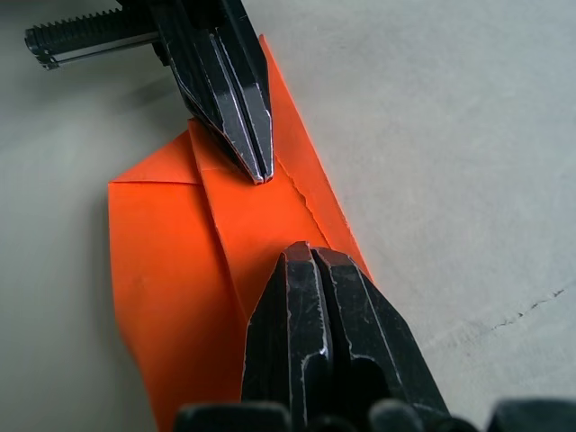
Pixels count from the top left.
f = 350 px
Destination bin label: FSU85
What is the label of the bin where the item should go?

FSU85

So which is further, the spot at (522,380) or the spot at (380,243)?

the spot at (380,243)

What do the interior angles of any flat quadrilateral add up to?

The interior angles of a flat quadrilateral add up to 360 degrees.

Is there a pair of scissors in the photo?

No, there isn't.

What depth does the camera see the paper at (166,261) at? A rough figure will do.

0.11m

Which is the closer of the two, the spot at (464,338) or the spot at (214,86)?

the spot at (464,338)

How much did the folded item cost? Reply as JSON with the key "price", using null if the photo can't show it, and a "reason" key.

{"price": null, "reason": "The photo can't show what it cost."}

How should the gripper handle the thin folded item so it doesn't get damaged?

Pinch it gently, without tearing it.

